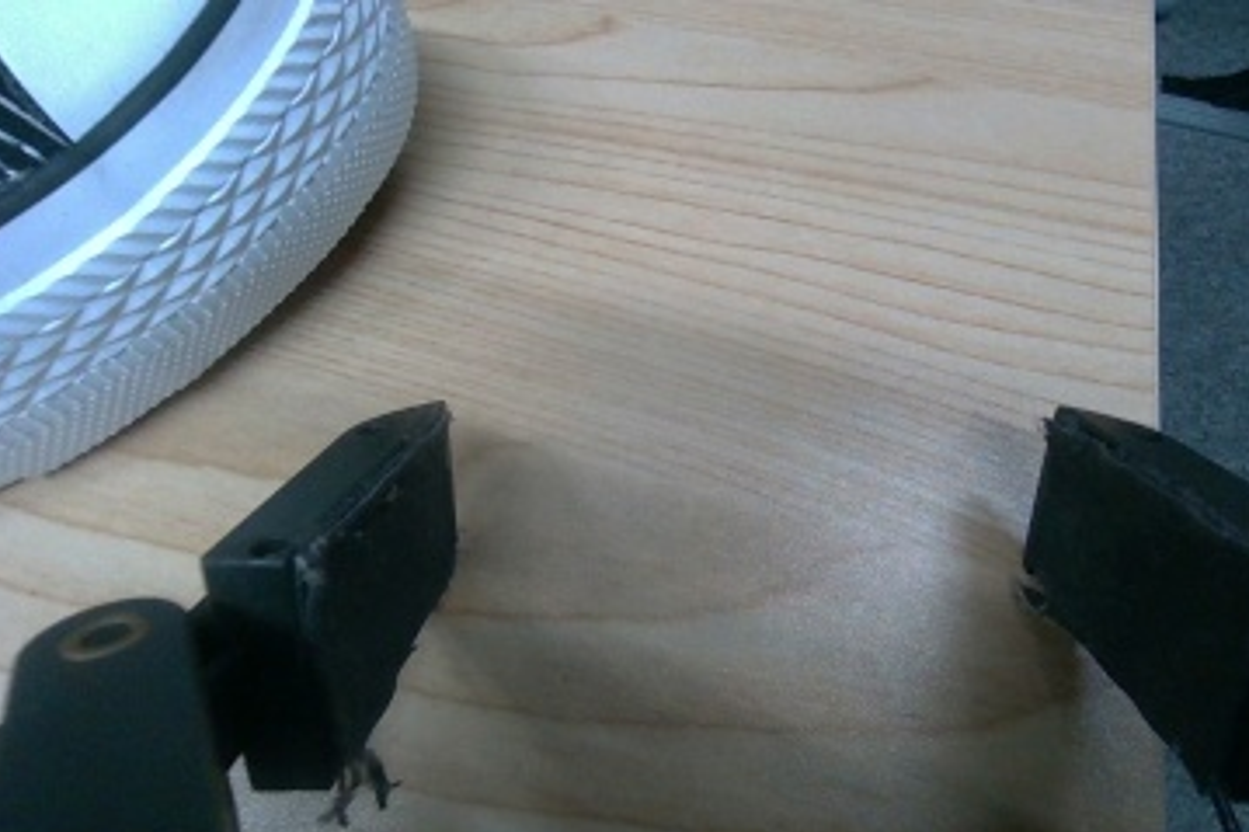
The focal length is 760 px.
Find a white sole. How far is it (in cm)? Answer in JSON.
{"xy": [102, 332], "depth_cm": 9.6}
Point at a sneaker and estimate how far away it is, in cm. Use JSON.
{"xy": [168, 134], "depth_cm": 9.1}
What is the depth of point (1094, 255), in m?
0.129
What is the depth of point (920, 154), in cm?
14.1
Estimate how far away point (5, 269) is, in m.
0.087
